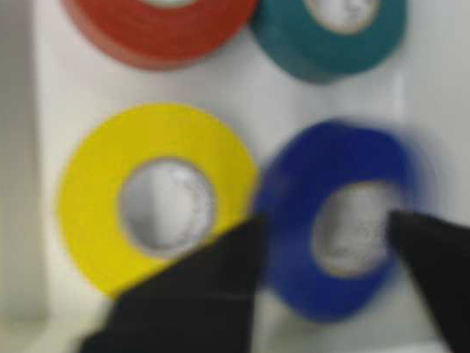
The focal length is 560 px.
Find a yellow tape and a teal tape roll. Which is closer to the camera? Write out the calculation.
Yellow tape: pixel (150, 132), depth: about 20.1 cm
Teal tape roll: pixel (326, 34), depth: about 22.8 cm
Comparison: 20.1 < 22.8
Answer: yellow tape
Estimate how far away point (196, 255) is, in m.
0.12
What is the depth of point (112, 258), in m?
0.20
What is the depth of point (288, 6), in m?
0.22
